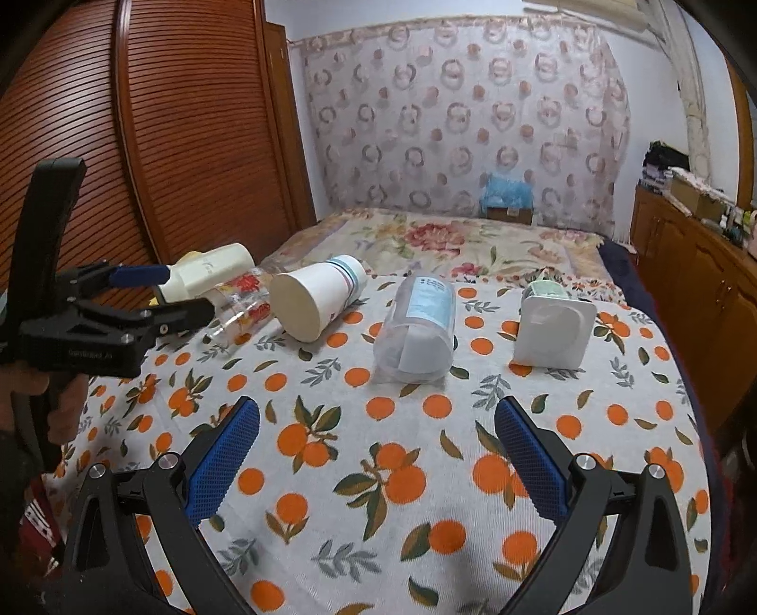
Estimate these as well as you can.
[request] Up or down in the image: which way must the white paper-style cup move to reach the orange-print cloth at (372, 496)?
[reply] Down.
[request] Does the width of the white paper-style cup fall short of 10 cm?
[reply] Yep.
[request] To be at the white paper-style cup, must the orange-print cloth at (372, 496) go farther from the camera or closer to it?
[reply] Farther.
